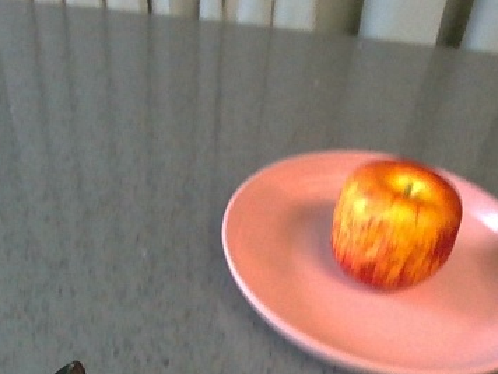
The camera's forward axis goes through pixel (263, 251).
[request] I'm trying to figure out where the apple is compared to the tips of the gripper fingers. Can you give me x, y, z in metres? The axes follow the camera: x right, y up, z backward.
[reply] (0.059, 0.042, -0.180)
